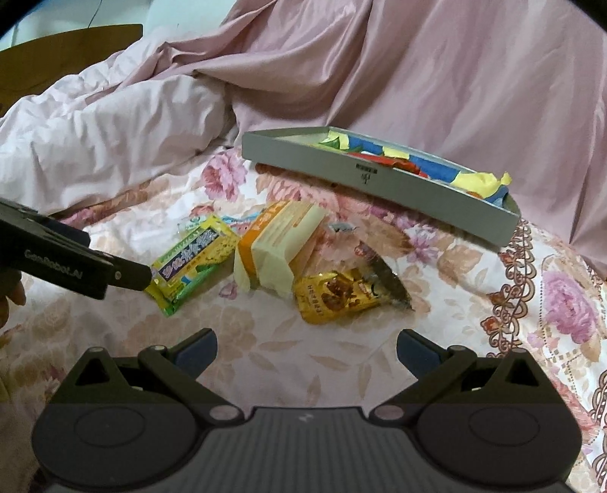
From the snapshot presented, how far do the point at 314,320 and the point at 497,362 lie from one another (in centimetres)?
17.5

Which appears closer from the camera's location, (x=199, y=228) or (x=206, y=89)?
(x=199, y=228)

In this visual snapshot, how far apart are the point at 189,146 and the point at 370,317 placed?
421mm

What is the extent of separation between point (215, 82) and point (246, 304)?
0.414m

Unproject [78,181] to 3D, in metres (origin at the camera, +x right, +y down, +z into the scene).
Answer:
(-0.323, -0.114, 0.284)

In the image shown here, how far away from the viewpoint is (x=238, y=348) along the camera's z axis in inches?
8.25

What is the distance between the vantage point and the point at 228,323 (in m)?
0.230

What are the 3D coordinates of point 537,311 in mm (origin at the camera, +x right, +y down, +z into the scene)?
(234, 50, 211)

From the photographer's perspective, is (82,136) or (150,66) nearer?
(82,136)

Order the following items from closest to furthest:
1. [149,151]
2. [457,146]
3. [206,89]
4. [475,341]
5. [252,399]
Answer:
1. [252,399]
2. [475,341]
3. [149,151]
4. [206,89]
5. [457,146]

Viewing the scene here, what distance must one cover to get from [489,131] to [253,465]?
0.608m

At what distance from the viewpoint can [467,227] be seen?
0.242m

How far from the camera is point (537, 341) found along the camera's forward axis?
21.1 cm

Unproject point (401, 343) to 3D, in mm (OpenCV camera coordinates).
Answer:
(43, 37, 119)

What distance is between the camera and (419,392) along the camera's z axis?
64 mm

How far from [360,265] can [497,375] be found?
0.212m

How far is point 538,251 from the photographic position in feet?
0.807

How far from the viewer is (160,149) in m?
0.382

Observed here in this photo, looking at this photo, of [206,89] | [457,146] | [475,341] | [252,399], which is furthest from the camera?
[457,146]

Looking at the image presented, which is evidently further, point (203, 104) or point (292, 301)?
point (203, 104)

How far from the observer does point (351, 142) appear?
505mm

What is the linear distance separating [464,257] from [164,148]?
0.454 metres

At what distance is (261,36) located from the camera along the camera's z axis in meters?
0.469
